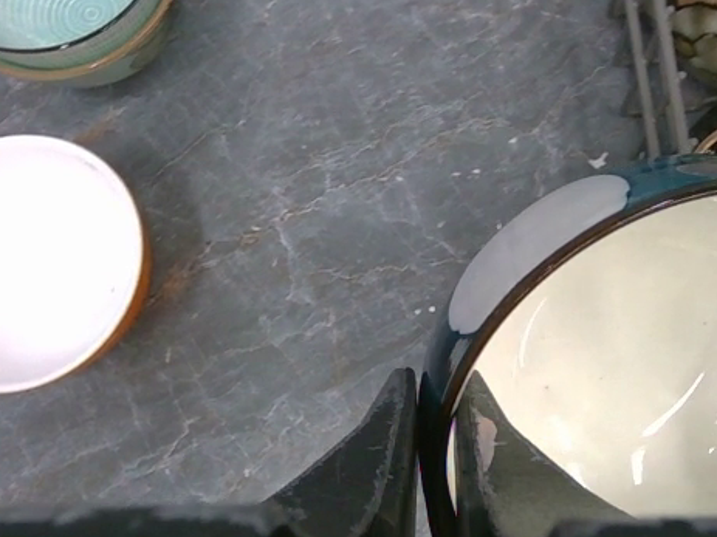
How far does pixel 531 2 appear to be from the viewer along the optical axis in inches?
14.64

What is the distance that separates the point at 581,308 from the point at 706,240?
3.3 centimetres

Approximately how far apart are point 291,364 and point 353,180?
0.102 meters

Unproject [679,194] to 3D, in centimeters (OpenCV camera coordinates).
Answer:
(5.1, -1.2, 10.2)

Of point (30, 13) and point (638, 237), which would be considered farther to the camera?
point (30, 13)

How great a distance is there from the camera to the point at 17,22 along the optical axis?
359 millimetres

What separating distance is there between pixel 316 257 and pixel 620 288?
0.215m

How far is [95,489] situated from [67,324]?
89 mm

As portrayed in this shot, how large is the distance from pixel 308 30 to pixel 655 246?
0.935 feet

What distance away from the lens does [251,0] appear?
0.396m

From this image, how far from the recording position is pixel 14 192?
326 mm

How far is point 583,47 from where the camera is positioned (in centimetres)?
36.1

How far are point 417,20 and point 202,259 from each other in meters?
0.176

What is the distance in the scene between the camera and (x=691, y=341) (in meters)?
0.158

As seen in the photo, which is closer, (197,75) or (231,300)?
(231,300)

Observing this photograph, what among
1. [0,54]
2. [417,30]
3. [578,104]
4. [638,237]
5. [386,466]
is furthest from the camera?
[417,30]

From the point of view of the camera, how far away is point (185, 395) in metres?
0.347

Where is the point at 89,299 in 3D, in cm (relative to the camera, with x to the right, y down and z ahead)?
(-11.9, 1.4, 31.7)

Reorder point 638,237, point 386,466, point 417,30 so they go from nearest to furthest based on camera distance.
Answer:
1. point 386,466
2. point 638,237
3. point 417,30

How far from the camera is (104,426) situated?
1.146 ft

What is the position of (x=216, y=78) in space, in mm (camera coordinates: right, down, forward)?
(-77, -104, 387)

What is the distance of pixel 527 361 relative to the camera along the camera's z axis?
16.1cm

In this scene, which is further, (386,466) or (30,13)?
(30,13)
